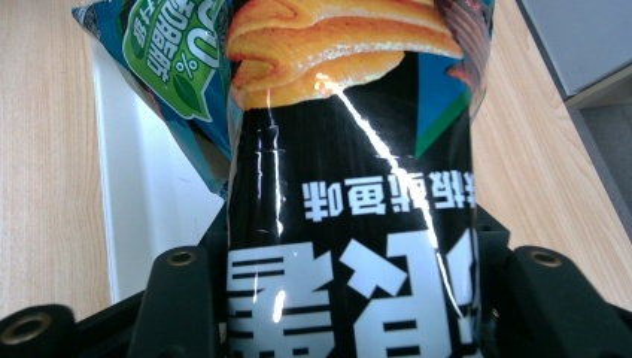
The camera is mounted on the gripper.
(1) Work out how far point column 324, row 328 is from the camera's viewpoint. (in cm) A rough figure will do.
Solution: 6 centimeters
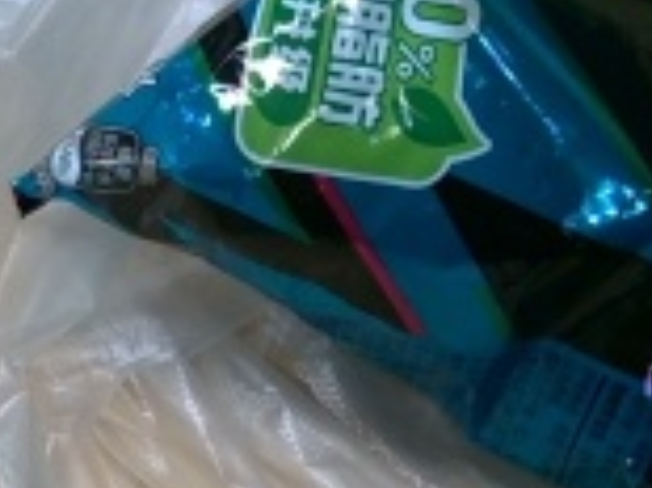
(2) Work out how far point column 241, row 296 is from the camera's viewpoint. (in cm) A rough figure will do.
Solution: 17 centimeters
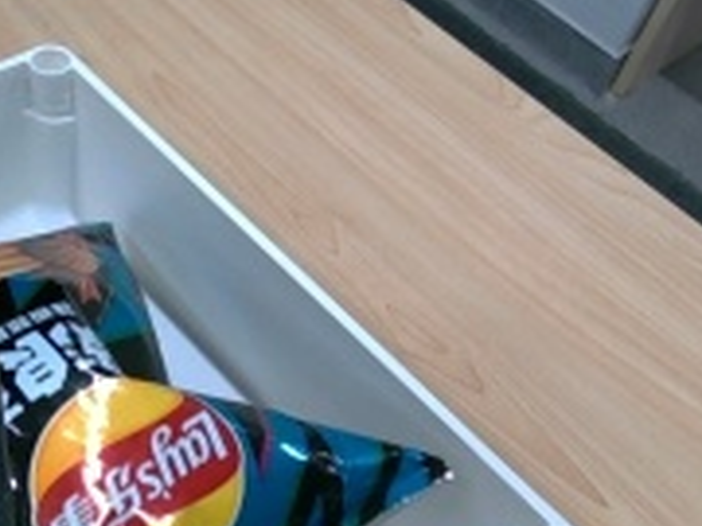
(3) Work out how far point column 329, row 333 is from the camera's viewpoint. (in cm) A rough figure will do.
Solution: 30 centimeters
